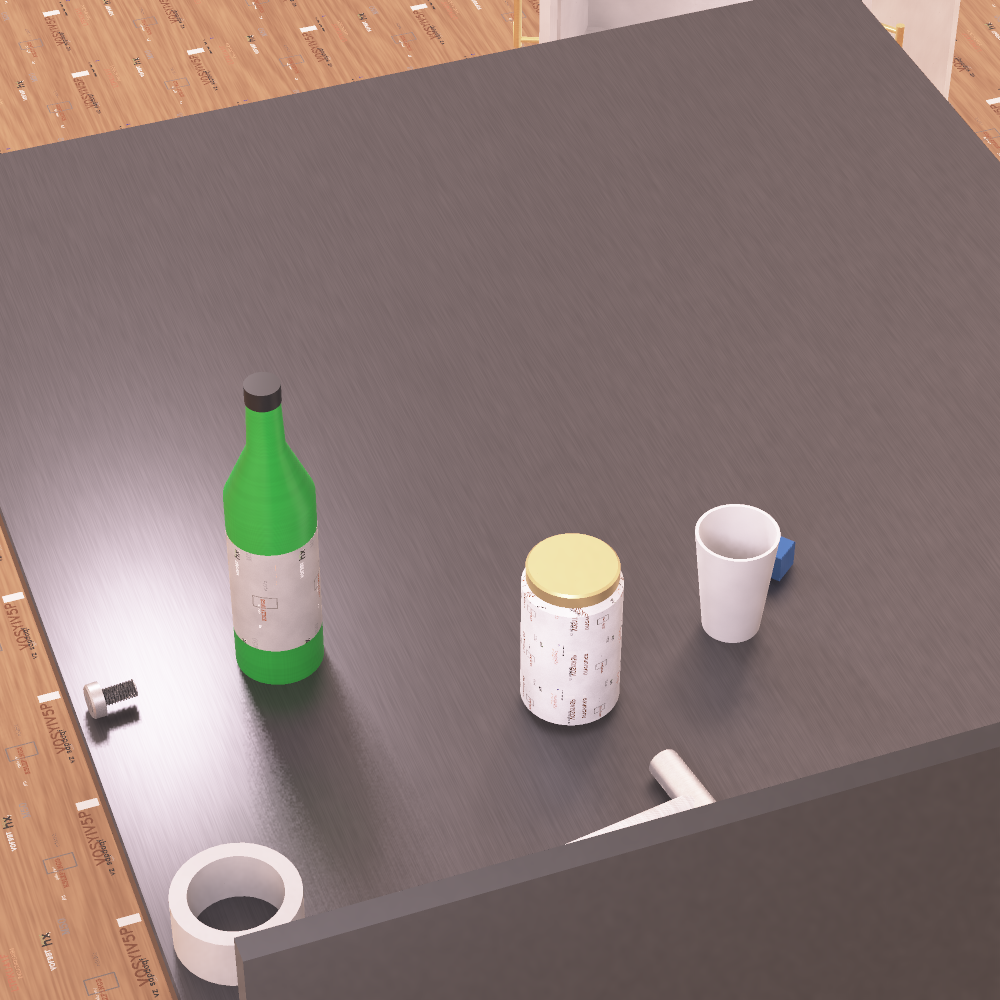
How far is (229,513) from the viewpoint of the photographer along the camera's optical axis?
2376 millimetres

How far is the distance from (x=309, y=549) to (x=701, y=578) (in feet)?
1.120

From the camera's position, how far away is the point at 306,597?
243.3 centimetres

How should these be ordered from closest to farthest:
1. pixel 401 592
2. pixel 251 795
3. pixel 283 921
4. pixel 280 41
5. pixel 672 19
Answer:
pixel 283 921
pixel 251 795
pixel 401 592
pixel 672 19
pixel 280 41

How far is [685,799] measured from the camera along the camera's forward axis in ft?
7.725

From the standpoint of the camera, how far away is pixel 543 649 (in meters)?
2.393

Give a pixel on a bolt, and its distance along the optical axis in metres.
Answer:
(107,696), 2.448 metres

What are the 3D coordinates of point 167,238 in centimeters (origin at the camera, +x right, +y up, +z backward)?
(-33.7, 26.5, -295.6)

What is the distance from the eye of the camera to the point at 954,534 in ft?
8.624

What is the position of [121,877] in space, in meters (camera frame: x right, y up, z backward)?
(-0.456, -0.455, -3.515)

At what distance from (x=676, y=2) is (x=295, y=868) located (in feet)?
7.582

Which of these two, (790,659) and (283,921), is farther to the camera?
(790,659)

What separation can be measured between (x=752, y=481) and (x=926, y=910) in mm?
730

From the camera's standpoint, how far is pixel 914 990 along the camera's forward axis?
6.818 feet

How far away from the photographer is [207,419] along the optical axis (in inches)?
108.07

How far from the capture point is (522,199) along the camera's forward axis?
300.7 centimetres

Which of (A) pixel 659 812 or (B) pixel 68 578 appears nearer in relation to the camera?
(A) pixel 659 812

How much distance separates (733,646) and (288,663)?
385 millimetres

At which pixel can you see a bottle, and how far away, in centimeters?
(272, 547), 237.9 centimeters
